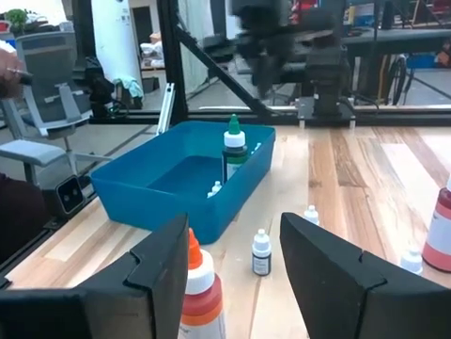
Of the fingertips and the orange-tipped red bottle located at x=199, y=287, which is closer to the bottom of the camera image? the orange-tipped red bottle located at x=199, y=287
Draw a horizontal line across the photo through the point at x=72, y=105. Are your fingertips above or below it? below
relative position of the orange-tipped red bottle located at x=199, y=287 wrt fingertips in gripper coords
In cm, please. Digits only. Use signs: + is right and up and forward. (-1.4, -7.9, 5.7)
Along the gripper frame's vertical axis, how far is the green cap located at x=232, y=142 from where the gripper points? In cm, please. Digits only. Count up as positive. -4.9
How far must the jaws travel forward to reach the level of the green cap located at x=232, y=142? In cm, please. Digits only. 28.6
